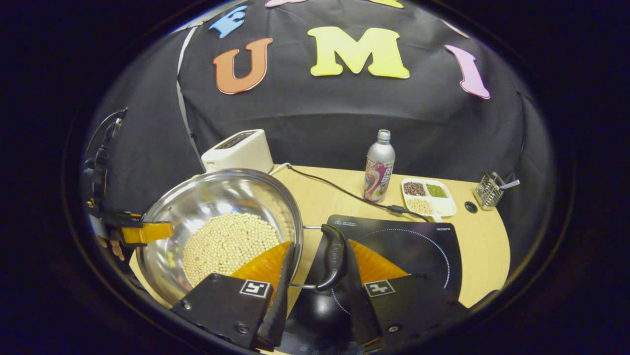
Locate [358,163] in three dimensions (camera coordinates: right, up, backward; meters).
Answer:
(0.172, 0.083, -0.630)

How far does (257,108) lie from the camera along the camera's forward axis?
1.734ft

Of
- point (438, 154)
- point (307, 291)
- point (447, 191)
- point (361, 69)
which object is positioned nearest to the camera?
point (307, 291)

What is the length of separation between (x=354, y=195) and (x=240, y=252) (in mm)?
318

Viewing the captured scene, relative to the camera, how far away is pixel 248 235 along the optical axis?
8.44 inches

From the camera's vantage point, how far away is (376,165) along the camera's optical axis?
331mm

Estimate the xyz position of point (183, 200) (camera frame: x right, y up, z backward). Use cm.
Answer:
(-25.9, -4.2, -22.5)

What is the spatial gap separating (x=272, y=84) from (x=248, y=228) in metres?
0.56

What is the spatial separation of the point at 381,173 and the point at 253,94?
556 mm

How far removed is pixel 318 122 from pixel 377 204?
39.6 cm

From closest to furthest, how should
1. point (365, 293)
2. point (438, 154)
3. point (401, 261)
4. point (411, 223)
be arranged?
point (365, 293)
point (401, 261)
point (411, 223)
point (438, 154)

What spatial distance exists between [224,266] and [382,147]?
0.38 metres

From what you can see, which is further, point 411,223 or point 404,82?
point 404,82

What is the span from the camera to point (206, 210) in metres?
0.25

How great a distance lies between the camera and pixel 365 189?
15.42 inches

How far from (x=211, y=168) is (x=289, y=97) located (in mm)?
392

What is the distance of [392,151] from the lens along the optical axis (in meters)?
0.31

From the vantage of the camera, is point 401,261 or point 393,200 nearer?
point 401,261

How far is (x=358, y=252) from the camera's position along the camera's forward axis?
116 millimetres

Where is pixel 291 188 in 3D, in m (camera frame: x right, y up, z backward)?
(-0.076, -0.024, -0.466)

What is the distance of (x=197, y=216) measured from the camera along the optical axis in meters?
0.24

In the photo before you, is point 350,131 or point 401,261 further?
point 350,131

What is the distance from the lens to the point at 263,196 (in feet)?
0.79
